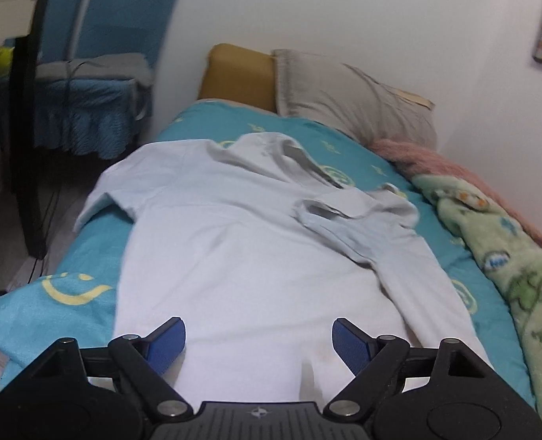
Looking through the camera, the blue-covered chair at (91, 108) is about 64.5cm away.
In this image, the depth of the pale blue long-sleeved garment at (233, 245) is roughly 26.4cm.
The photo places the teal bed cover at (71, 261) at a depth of 21.0cm.
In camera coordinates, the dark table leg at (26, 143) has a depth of 44.7cm.
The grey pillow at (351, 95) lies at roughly 87.7cm from the camera.
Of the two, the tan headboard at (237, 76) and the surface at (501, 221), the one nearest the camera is the surface at (501, 221).
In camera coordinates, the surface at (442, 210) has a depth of 64.7cm.
